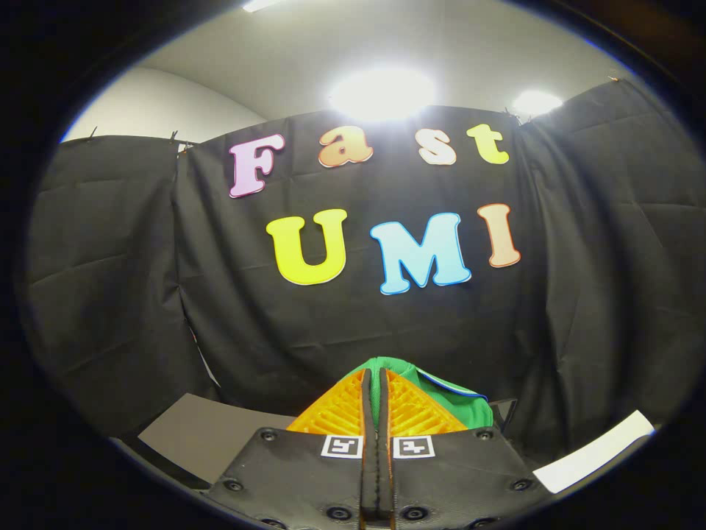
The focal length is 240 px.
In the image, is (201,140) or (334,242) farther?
(201,140)

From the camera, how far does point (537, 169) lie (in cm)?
84.7

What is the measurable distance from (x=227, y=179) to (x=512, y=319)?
4.850 ft

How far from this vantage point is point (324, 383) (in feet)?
3.070

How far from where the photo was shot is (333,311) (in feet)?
3.057

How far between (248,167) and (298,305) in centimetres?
71.5

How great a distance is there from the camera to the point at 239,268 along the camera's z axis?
0.910 metres

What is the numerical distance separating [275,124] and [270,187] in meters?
0.394

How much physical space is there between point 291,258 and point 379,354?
0.566 m

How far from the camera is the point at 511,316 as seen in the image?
903mm

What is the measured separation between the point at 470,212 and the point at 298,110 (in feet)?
8.115

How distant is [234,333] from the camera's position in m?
0.908

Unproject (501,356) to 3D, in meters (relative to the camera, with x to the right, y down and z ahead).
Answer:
(0.702, 0.503, 0.913)

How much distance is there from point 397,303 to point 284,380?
64.0 centimetres

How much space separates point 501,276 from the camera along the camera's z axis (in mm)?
898

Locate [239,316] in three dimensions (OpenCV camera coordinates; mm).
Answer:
(-484, 241, 914)

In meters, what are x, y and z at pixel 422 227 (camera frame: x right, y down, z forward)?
(0.267, -0.168, 0.899)

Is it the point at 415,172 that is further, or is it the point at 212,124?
the point at 212,124

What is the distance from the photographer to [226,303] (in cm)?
89.9

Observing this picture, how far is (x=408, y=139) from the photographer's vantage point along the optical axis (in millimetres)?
895
